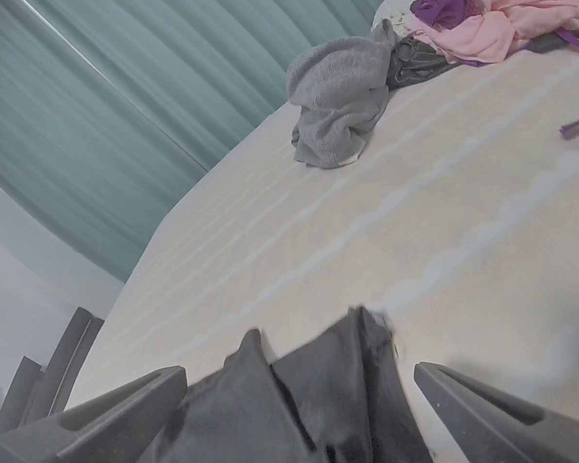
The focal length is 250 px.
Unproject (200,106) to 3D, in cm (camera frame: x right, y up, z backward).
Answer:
(-54.0, 76.1, -139.8)

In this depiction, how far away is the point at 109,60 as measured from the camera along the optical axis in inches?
46.05

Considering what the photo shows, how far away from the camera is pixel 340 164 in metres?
0.29

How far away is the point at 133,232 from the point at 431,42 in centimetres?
231.6

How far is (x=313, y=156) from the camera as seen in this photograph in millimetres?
312

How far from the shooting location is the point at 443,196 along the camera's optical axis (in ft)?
0.54

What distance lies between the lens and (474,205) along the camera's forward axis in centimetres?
14.0

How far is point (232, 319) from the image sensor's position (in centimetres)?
24.2

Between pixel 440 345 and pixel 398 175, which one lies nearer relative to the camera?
pixel 440 345

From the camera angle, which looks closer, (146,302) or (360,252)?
(360,252)

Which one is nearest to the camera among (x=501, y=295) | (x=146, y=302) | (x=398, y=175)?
(x=501, y=295)

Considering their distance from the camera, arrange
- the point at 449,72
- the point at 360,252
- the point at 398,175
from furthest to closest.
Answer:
the point at 449,72 → the point at 398,175 → the point at 360,252

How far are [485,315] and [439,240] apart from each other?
5.8cm

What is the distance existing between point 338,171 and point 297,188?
0.07m

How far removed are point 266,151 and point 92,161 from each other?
5.671 feet

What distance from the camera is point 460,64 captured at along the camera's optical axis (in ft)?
0.86

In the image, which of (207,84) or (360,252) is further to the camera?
(207,84)

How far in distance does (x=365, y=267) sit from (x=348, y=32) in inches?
61.30

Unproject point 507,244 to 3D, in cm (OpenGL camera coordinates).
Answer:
(12.0, -0.5, -11.1)

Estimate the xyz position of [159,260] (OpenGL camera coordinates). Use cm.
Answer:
(-39.2, -8.6, -70.5)

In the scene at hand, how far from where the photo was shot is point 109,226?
1.92 metres

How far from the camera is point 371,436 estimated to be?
0.311 ft

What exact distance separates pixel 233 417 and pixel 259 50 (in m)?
1.57
